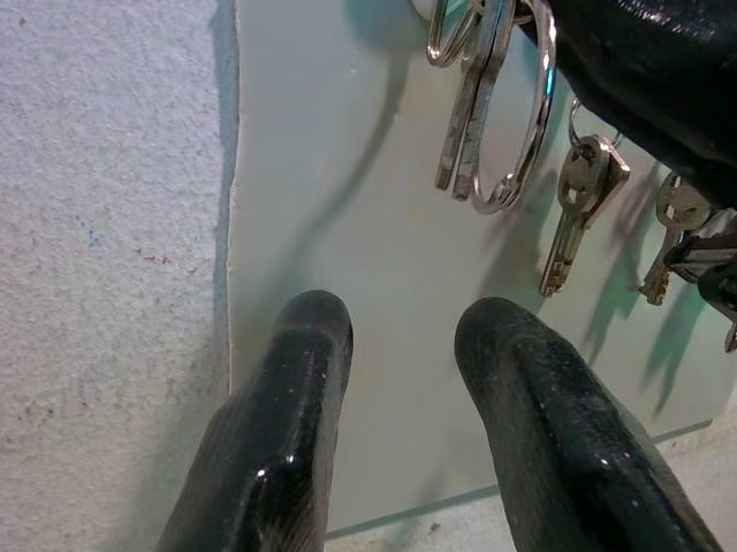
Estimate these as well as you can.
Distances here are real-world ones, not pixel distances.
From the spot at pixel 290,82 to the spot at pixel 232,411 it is 8.8 cm.
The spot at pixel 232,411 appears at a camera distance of 6.3 cm.
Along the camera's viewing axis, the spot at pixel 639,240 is 20.3 cm out.
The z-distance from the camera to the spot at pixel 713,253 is 16.0 cm.
